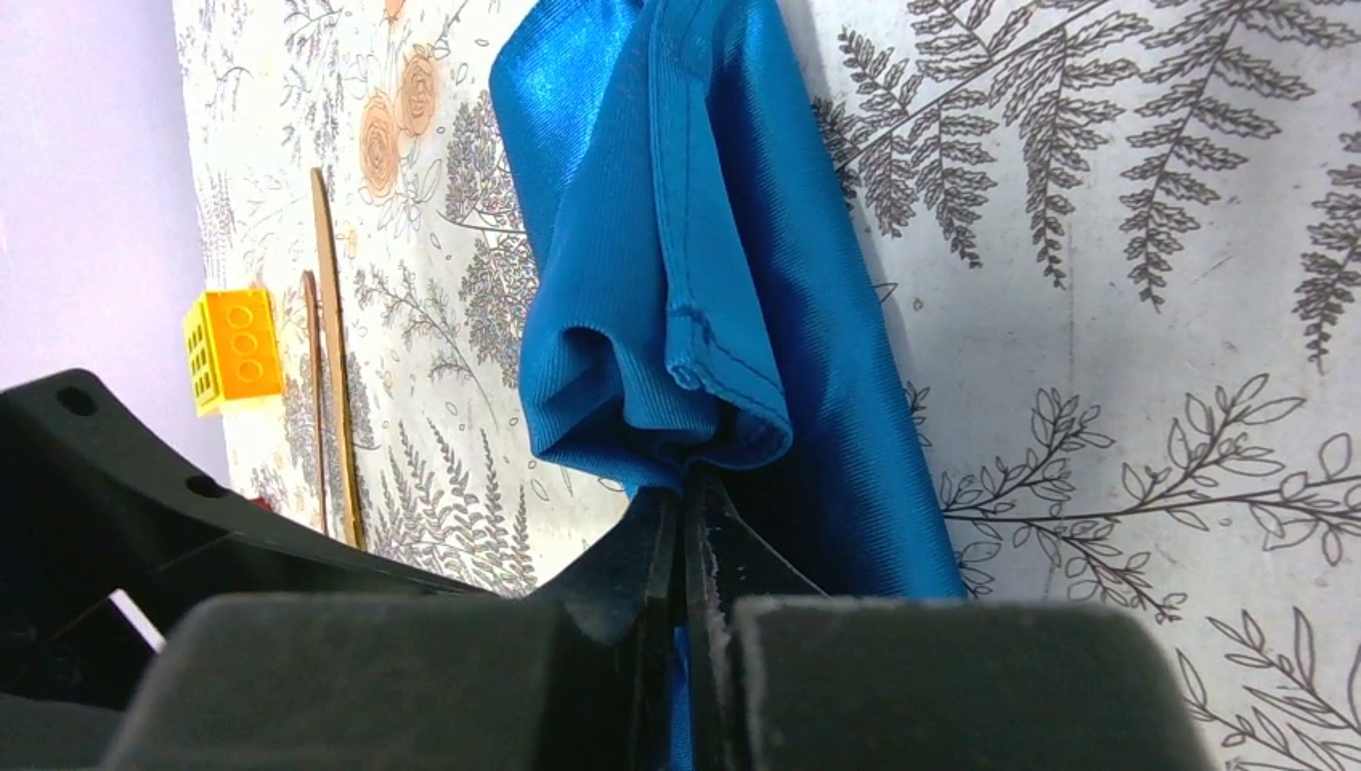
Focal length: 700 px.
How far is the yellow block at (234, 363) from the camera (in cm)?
40.1
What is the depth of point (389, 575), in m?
0.155
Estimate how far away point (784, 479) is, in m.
0.130
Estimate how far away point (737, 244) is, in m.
0.120
